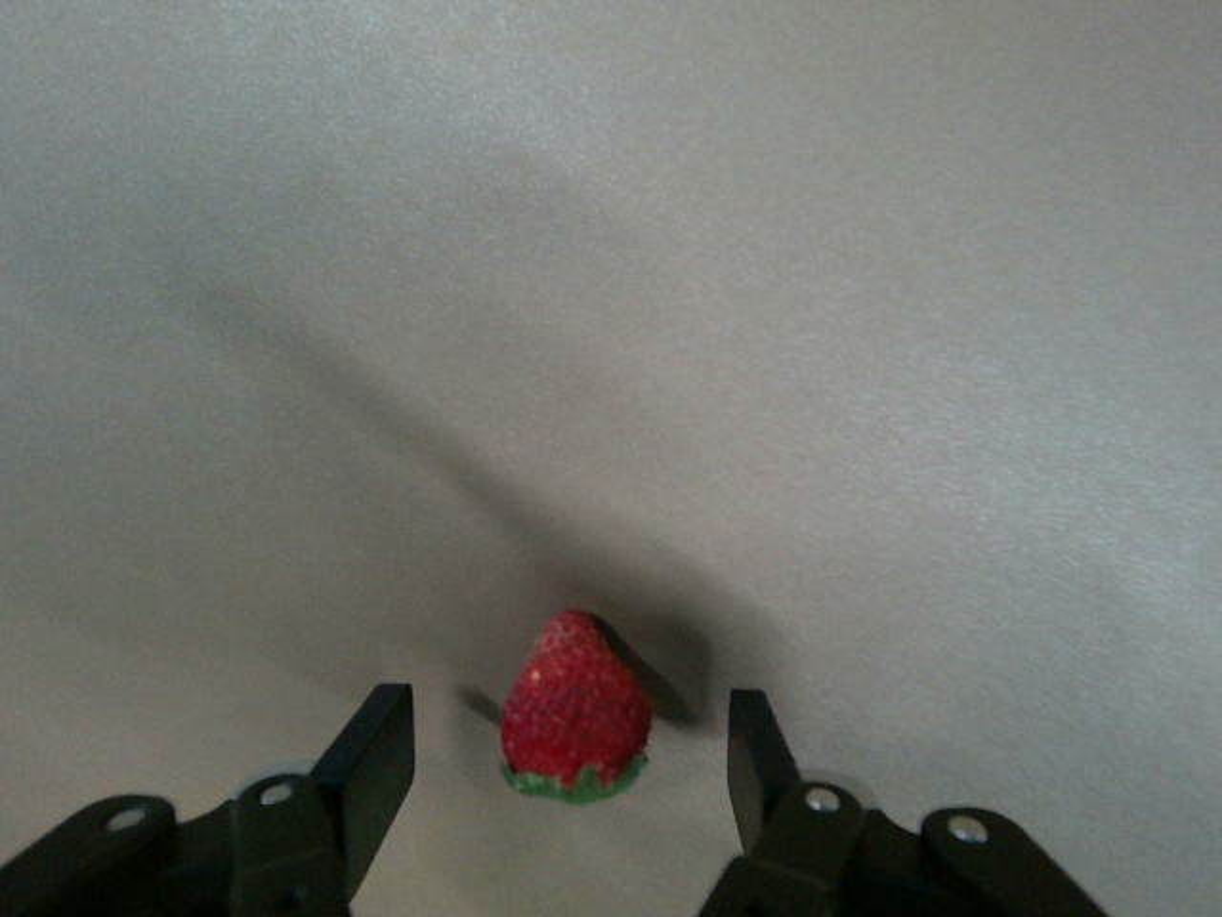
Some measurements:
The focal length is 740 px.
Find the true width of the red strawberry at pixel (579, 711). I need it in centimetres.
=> 2.8 centimetres
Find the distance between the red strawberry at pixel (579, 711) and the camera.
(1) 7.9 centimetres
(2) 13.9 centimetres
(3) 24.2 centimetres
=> (2) 13.9 centimetres
